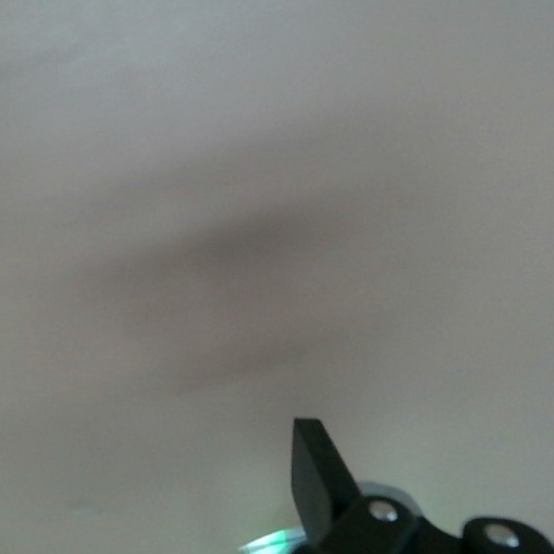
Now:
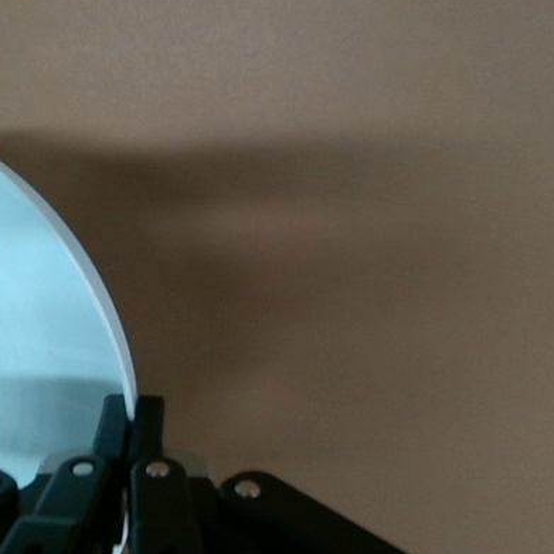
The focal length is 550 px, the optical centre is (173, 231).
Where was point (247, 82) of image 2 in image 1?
[285, 11]
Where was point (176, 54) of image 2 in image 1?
[248, 6]
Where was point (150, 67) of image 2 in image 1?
[236, 15]
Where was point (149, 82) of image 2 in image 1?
[237, 23]
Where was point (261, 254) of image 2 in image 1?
[310, 97]
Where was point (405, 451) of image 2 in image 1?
[409, 187]
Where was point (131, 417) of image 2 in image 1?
on the gripper
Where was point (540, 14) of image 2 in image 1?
out of view
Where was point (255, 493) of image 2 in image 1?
on the gripper
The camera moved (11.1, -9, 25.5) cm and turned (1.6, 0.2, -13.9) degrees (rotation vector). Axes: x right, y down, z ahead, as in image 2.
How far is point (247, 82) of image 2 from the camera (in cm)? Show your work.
Same point in image 1: (285, 11)
Lens distortion: small
With the camera's turn undone = (285, 11) rotated by (-1.6, -0.2, 13.9) degrees = (329, 61)
Parallax in x = 329 − 247 = 82 px
Pixels from centre = 329 − 173 = 156 px
Depth = (focal length × move right − pixels from centre × move ahead) ÷ parallax = (550 × 11.1 − 156 × 25.5) ÷ 82 = (6105 − 3978) ÷ 82 = 2127 ÷ 82 = 25.9 cm
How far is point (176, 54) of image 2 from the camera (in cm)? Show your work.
Same point in image 1: (248, 6)
Lens distortion: small
With the camera's turn undone = (248, 6) rotated by (-1.6, -0.2, 13.9) degrees = (295, 48)
Parallax in x = 295 − 176 = 119 px
Pixels from centre = 295 − 173 = 122 px
Depth = (focal length × move right − pixels from centre × move ahead) ÷ parallax = (550 × 11.1 − 122 × 25.5) ÷ 119 = (6105 − 3111) ÷ 119 = 2994 ÷ 119 = 25.2 cm
